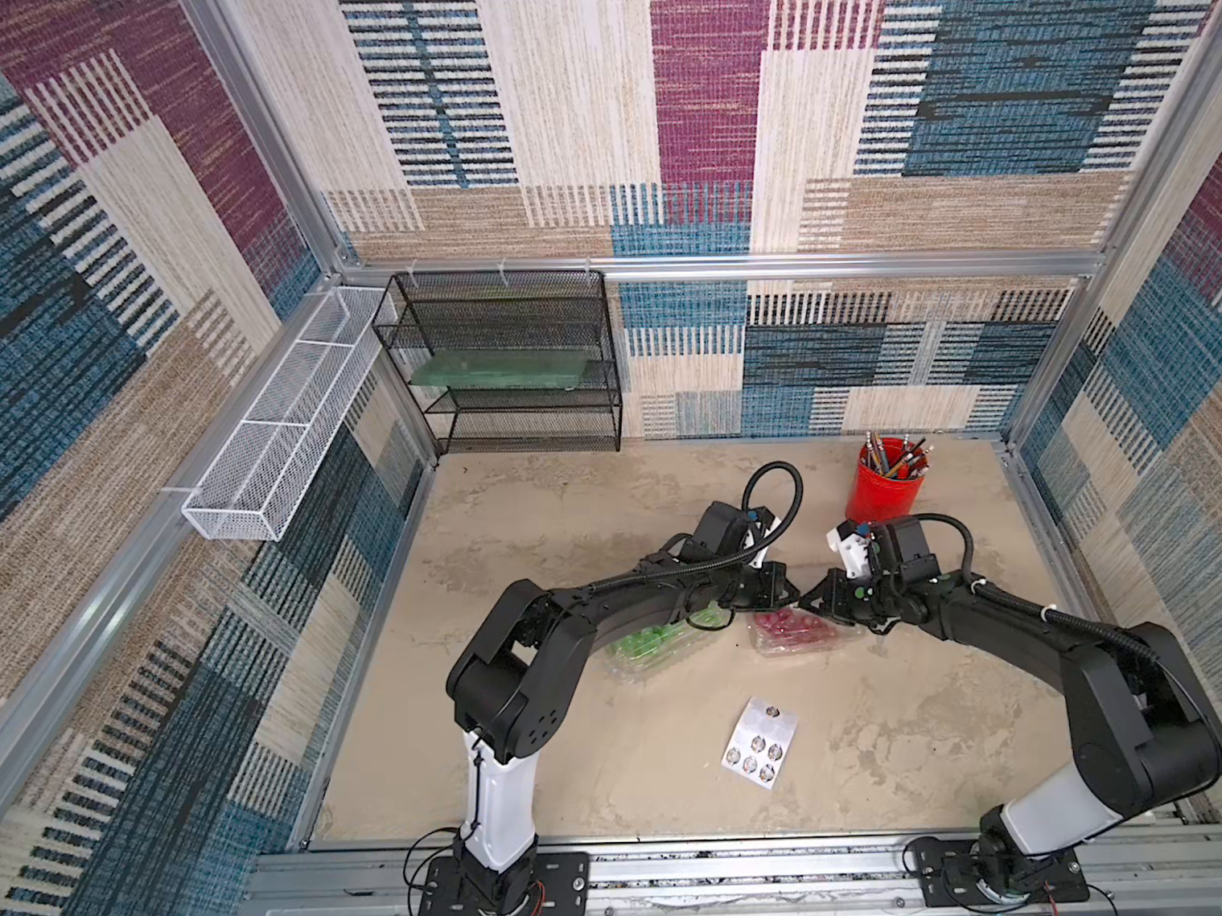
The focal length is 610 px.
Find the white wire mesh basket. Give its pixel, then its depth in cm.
(246, 499), 70.4 cm
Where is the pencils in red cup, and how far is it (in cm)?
(912, 462), 98.5 cm
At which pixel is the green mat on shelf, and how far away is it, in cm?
(452, 369), 99.3 cm
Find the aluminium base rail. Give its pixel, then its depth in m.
(805, 904), 0.741 m
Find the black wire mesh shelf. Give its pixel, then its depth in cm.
(528, 363), 99.9 cm
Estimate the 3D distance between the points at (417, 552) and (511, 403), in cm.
32.6
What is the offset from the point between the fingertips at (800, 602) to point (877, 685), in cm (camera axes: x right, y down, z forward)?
11.3, 12.3, -0.5
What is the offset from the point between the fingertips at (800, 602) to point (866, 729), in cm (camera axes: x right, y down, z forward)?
8.6, 17.5, -4.2
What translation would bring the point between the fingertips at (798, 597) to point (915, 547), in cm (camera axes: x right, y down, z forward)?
11.8, -8.6, -16.1
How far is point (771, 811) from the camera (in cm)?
80.5
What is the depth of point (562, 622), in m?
0.55
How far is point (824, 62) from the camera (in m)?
0.76
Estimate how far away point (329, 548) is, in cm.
93.7
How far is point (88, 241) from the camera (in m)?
0.57
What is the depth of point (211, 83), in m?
0.72
